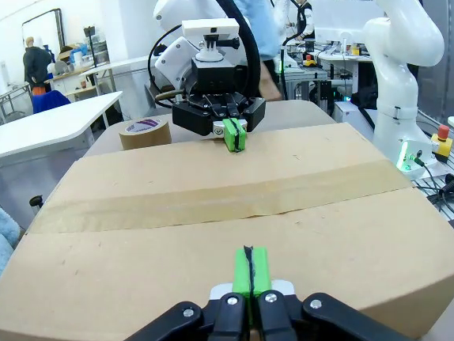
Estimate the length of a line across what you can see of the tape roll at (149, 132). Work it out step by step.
Actual size ≈ 10.5 cm
Edges: (120, 137), (168, 129)
Size in pixels = √((168 - 120)² + (137 - 129)²) = 49 px
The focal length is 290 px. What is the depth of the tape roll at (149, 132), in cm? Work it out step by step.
Depth = focal length × actual size / size in pixels = 290 × 10.5 / 49 = 62.1 cm
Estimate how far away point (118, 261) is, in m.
0.172
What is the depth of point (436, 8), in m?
2.363
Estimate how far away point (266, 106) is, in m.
0.761
